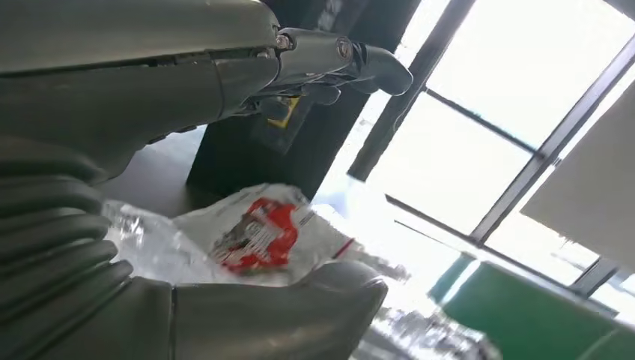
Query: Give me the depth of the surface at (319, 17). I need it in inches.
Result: about 10.9 in
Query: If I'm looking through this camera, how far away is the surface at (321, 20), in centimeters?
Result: about 27.9 cm
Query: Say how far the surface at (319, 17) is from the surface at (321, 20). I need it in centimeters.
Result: about 0.3 cm
